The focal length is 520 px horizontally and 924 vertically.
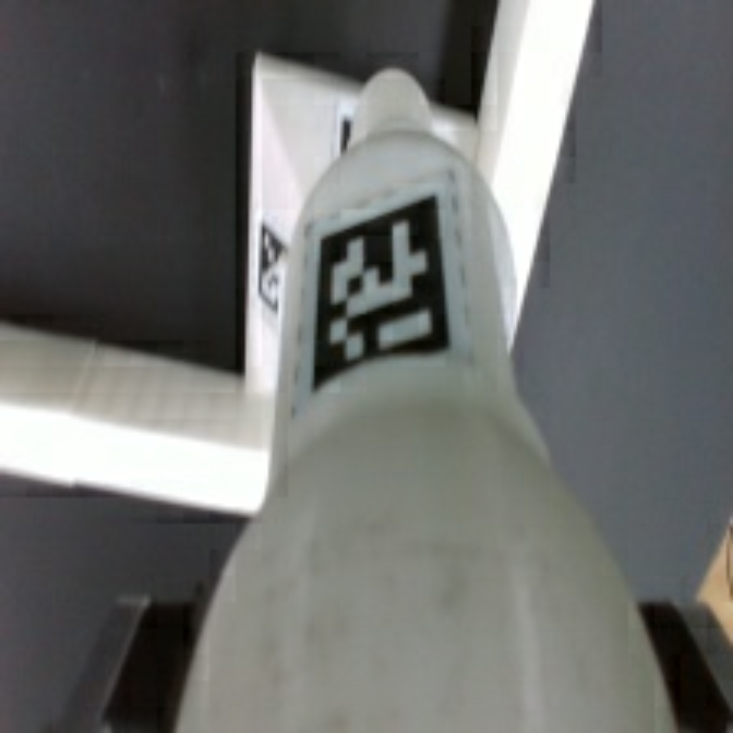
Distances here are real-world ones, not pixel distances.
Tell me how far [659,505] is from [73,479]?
11.42 inches

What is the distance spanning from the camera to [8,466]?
21.2 centimetres

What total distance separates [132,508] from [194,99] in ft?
0.417

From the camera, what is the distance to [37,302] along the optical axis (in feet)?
0.727

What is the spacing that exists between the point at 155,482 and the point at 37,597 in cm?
11.1

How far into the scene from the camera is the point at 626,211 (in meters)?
0.226

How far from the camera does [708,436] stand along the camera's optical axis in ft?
0.889

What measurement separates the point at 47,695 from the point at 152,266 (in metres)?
0.181

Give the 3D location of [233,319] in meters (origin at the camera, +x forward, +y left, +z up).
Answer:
(0.231, 0.061, 0.010)

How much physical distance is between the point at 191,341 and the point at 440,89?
0.125 meters

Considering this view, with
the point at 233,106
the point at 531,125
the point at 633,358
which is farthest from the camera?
the point at 633,358

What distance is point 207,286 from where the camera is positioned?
225 millimetres

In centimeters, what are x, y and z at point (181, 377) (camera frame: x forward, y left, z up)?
(23.1, 8.5, -0.4)

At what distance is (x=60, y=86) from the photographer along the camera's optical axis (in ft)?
0.637

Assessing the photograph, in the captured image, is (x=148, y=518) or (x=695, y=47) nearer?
(x=695, y=47)

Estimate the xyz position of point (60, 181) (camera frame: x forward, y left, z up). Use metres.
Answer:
(0.206, 0.123, 0.040)

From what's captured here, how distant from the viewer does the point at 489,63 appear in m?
0.197

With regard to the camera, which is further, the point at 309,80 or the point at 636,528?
the point at 636,528

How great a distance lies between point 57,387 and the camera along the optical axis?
0.696 ft

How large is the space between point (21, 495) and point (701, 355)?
0.335m

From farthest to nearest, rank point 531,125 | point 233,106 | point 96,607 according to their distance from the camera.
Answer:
1. point 96,607
2. point 233,106
3. point 531,125

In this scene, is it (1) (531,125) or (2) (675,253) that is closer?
(1) (531,125)

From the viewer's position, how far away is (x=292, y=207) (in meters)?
0.198
